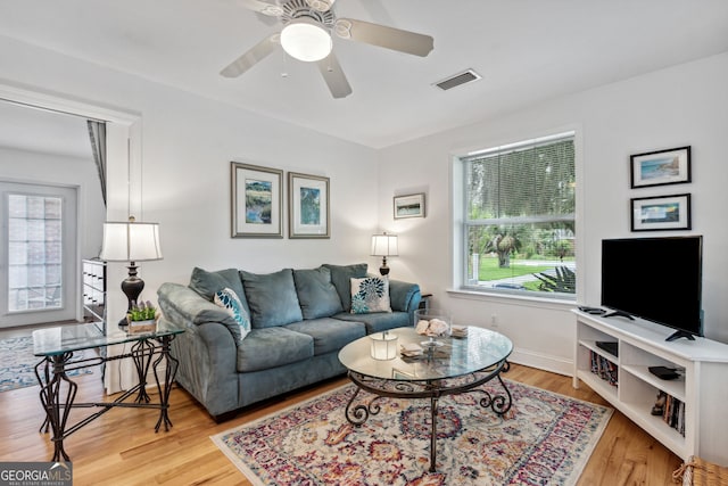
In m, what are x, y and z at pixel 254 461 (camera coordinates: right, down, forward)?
(-0.59, 1.18, 1.89)

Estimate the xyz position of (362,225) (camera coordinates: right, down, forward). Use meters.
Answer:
(-0.02, -0.23, 4.66)

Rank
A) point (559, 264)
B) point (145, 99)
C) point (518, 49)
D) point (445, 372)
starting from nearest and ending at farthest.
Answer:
1. point (445, 372)
2. point (518, 49)
3. point (145, 99)
4. point (559, 264)

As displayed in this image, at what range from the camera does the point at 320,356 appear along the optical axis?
285 centimetres

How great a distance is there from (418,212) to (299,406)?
105 inches

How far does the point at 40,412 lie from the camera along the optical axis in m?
2.42

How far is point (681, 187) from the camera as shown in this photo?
257cm

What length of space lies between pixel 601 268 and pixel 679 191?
0.75 meters

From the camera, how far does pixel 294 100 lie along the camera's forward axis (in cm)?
327

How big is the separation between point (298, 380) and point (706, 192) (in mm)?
3245

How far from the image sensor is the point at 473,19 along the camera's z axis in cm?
209

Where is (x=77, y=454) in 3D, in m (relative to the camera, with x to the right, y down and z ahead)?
(-1.59, 1.17, 1.95)

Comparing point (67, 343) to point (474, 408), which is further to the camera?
point (474, 408)

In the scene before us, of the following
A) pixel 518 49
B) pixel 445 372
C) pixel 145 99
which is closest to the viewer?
pixel 445 372

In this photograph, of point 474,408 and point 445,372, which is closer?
point 445,372

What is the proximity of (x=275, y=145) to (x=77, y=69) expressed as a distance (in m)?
1.66

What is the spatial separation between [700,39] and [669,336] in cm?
192

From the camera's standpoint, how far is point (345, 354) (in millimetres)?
2199

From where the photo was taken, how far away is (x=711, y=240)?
245 centimetres

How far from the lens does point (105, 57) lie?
2.53 m

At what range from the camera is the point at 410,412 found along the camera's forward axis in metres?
2.40

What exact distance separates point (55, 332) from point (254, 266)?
163 cm

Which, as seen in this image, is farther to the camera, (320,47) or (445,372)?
(445,372)
